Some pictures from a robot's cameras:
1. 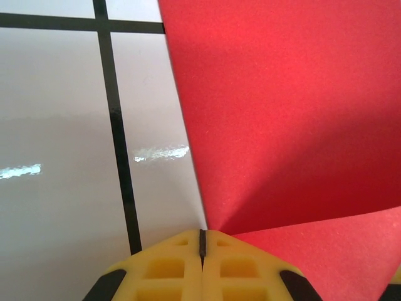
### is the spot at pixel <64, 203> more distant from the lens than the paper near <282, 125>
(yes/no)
no

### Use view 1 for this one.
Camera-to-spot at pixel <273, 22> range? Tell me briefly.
Approximately 10.3 centimeters.

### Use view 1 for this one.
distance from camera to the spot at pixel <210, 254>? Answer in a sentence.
I'd estimate 7.2 centimeters.

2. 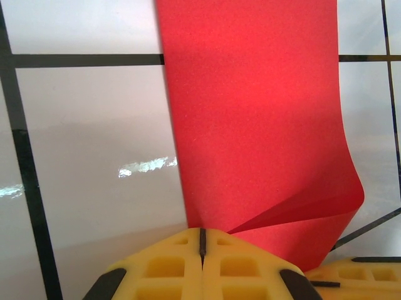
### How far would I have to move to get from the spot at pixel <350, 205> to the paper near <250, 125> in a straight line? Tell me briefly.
Around 7.9 centimeters.

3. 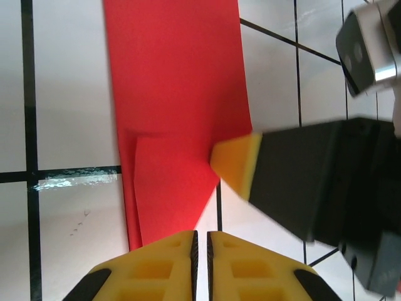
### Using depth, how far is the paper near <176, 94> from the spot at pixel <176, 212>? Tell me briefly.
Looks like 6.7 centimeters.

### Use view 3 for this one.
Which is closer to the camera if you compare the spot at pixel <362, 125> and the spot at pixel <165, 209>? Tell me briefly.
Looks like the spot at pixel <362, 125>.

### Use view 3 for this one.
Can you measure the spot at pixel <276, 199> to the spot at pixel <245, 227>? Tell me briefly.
Around 6.7 centimeters.

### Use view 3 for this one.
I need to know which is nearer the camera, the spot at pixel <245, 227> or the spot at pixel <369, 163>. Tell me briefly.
The spot at pixel <369, 163>.

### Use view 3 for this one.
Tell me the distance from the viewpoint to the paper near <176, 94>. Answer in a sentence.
The depth is 14.2 centimeters.

